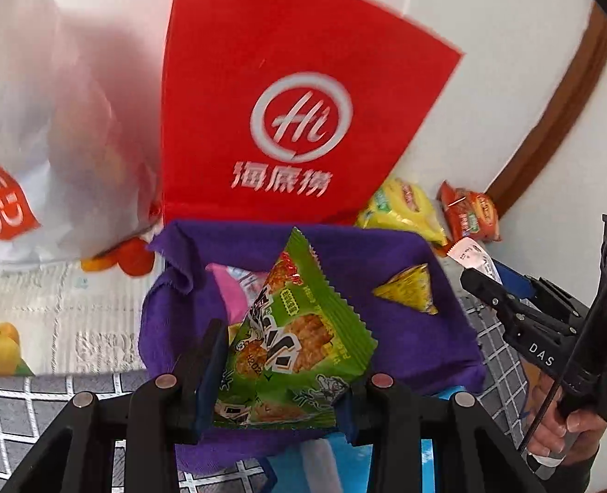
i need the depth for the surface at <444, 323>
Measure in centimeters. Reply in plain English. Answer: I'd estimate 31.7 centimetres.
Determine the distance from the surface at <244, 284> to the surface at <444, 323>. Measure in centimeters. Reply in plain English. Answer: Approximately 25.7 centimetres.
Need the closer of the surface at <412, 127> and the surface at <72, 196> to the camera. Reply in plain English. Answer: Pretty sure it's the surface at <72, 196>.
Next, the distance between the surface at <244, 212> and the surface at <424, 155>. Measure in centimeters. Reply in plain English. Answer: It's about 34.1 centimetres.
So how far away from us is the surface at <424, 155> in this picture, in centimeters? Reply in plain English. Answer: Around 44.8 centimetres.
